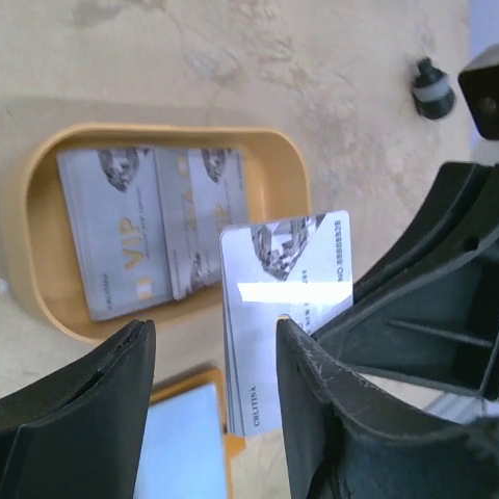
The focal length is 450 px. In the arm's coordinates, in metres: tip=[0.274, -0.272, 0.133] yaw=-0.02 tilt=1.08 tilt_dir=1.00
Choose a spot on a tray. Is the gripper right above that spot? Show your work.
Tray: at (24, 230)
Going straight down, the gripper lands at: (65, 304)
Error right in the image ~ -0.034 m
Error up in the image ~ 0.034 m
Image right, in the arm's axes = (cos(yaw), sin(yaw)) = (cos(-0.02), sin(-0.02)) = (1.000, -0.020)
Image up, in the arm's axes = (-sin(yaw), cos(yaw)) = (0.020, 1.000)
Move = error right * image right + error up * image up = -0.034 * (1.000, -0.020) + 0.034 * (0.020, 1.000) = (-0.033, 0.035) m
Goal = tip + move = (0.274, -0.272) + (-0.033, 0.035) = (0.241, -0.237) m
Distance to move = sqrt((-0.033)**2 + 0.035**2) = 0.048 m
Lined up (within 0.02 m)? 0.048 >= 0.02, so no
